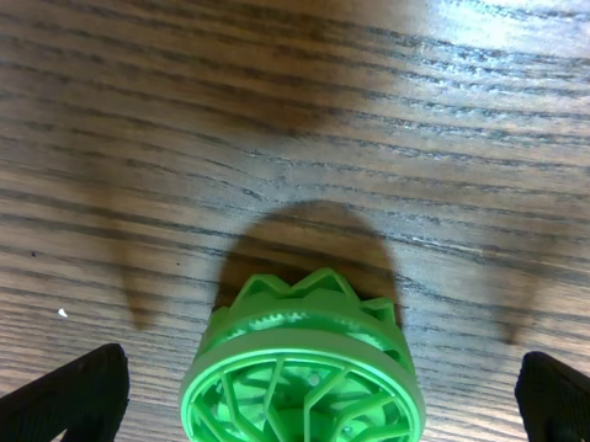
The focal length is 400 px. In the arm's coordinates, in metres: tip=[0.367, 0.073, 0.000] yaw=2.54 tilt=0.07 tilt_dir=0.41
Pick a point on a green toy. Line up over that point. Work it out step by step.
Green toy: at (301, 377)
Going straight down, the gripper lands at: (320, 364)
Gap right in the image ≈ -0.003 m
Gap up in the image ≈ 0.014 m, after correcting for the viewing angle (in raw pixels, the point is below the landing spot)
Image right, in the arm's axes = (cos(yaw), sin(yaw)) = (cos(2.54), sin(2.54)) = (-0.824, 0.566)
Image up, in the arm's axes = (-sin(yaw), cos(yaw)) = (-0.566, -0.824)
Move = gap right × image right + gap up × image up = -0.003 × (-0.824, 0.566) + 0.014 × (-0.566, -0.824) = (-0.005, -0.013) m
Goal = tip + move = (0.367, 0.073) + (-0.005, -0.013) = (0.362, 0.060) m
Length of the move = √((-0.005)² + (-0.013)²) = 0.014 m
Lined up to begin with (within 0.02 m)? 0.014 < 0.02, so yes
